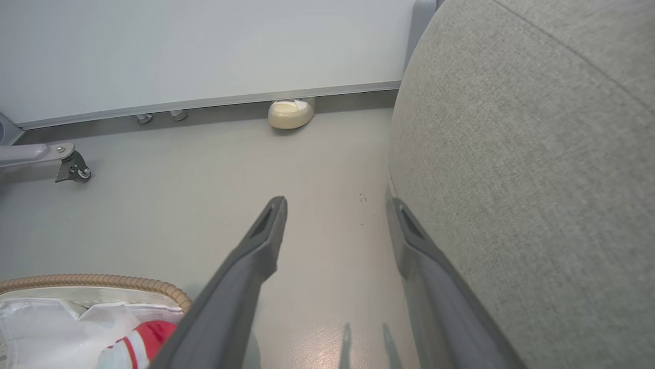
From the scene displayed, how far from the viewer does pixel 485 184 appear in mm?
137

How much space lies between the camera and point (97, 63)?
0.474 m

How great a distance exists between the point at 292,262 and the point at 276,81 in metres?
0.368

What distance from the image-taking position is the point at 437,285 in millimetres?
68

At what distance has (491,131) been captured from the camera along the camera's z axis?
0.137 meters

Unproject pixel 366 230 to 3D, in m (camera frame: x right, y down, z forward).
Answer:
(0.066, 0.079, 0.417)

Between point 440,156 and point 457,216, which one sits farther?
point 440,156

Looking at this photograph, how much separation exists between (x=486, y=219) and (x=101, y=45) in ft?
2.149

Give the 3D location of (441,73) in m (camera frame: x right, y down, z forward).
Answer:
(0.086, -0.082, 0.187)

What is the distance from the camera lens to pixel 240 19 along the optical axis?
1.426ft

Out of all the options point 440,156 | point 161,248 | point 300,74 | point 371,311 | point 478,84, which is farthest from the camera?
point 300,74

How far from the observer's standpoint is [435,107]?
19.0 cm

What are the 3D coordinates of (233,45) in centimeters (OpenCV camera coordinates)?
(-17.6, -25.7, 46.8)

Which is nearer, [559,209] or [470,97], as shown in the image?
[559,209]

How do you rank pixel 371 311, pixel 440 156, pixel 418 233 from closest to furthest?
pixel 418 233 < pixel 440 156 < pixel 371 311

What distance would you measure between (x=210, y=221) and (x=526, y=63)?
0.468 m

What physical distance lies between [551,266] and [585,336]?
1.02 inches

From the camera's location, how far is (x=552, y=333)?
0.314 feet

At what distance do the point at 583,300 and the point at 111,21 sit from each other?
0.660 m

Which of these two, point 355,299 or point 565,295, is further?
point 355,299

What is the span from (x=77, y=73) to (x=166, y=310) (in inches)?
21.07

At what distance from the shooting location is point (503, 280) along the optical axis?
0.396 feet

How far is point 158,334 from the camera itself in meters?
0.203
